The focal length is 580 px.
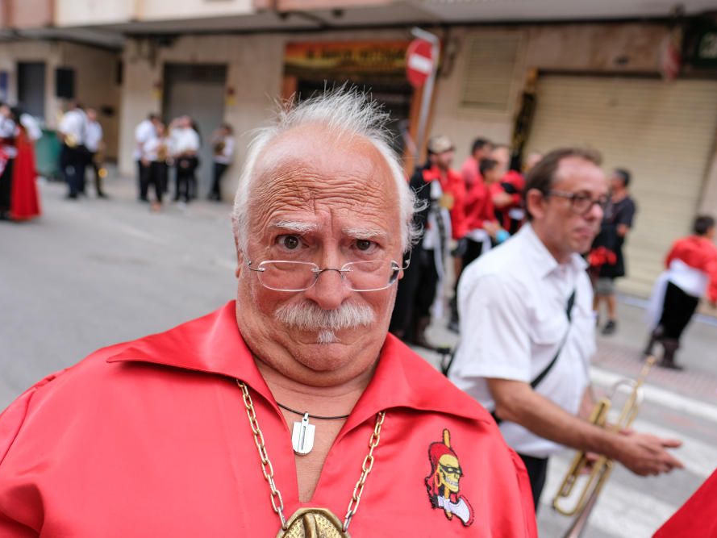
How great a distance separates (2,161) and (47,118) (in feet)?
44.5

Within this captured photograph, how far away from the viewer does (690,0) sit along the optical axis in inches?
315

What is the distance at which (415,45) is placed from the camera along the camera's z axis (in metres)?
8.31

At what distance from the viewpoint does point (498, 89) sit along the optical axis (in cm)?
1065

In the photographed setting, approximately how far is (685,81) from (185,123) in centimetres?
947

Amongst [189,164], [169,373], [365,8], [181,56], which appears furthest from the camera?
[181,56]

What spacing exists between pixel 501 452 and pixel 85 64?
920 inches

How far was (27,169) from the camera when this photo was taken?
364 inches

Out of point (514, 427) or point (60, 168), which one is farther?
point (60, 168)

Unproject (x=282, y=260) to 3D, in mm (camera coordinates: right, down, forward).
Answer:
(-177, -19, 1342)

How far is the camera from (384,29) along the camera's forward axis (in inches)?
484

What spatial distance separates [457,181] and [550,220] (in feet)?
15.1

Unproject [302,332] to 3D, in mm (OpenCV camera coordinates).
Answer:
(-130, 148, 1340)

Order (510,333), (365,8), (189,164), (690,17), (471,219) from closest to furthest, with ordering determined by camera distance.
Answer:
(510,333) → (471,219) → (690,17) → (365,8) → (189,164)

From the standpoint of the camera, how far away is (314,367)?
4.46 ft

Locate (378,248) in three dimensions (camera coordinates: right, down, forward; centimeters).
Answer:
(5, -5, 141)

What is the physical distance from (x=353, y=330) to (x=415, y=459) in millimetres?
330

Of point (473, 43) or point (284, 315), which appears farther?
point (473, 43)

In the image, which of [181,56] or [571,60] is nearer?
[571,60]

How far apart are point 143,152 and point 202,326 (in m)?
11.6

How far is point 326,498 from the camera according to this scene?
1226 mm

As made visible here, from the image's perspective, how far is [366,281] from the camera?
1.39 m

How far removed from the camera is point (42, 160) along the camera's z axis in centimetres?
1482
